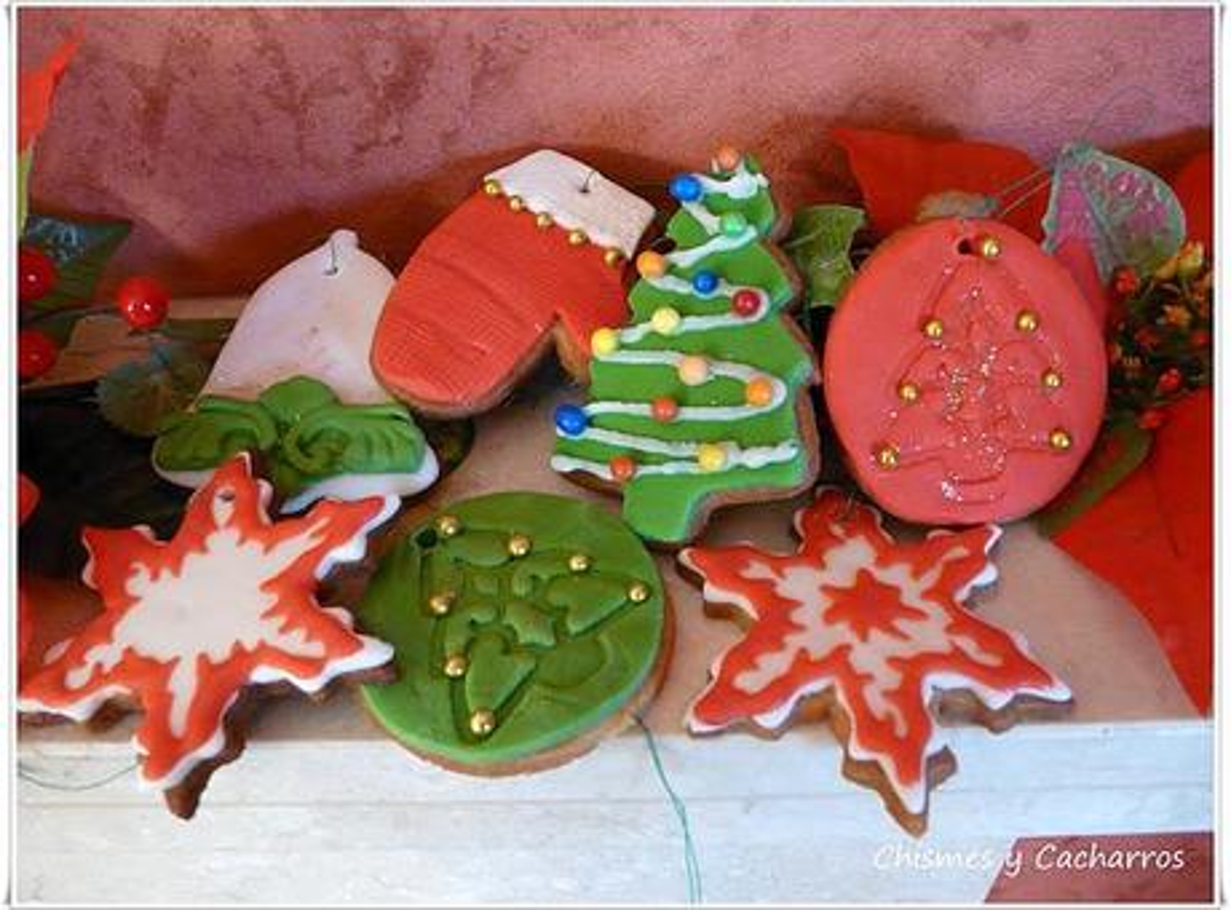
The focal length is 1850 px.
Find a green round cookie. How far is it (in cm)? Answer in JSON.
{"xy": [512, 627], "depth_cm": 45.6}
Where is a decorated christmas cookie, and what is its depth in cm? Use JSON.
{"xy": [699, 368], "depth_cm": 46.4}
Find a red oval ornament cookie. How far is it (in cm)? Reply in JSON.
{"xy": [964, 376], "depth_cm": 46.8}
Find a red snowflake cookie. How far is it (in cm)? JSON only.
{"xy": [865, 643], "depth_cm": 45.2}
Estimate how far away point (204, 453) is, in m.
0.485
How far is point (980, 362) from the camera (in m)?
0.467
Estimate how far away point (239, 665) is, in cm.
44.3
